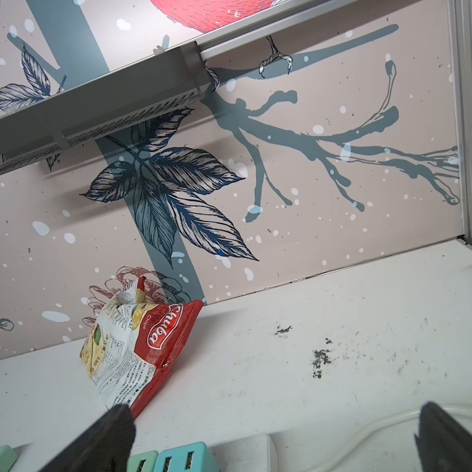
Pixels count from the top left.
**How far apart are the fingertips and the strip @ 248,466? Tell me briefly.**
7.7 inches in a straight line.

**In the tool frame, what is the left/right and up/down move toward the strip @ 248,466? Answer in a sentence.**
Move 0.8 inches to the left and 6.9 inches down.

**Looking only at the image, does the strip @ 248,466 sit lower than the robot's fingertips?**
Yes.

